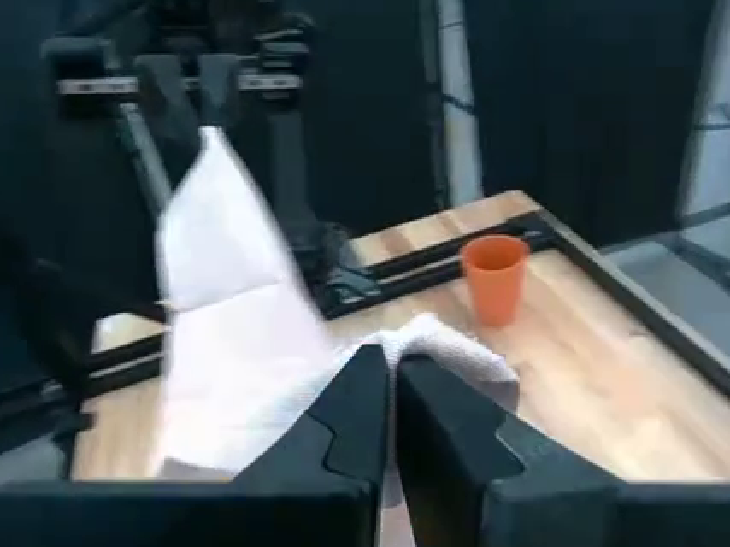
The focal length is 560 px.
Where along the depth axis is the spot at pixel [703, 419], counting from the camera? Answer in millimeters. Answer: Estimated at 591 millimeters.
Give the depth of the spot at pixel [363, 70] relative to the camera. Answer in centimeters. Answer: 139.1 centimeters.
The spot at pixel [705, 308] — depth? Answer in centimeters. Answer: Depth: 182.0 centimeters.
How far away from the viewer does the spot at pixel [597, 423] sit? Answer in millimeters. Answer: 606 millimeters.
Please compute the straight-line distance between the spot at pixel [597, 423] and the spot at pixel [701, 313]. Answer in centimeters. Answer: Around 144.1 centimeters, point to point.
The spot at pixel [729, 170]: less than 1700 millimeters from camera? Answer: No.
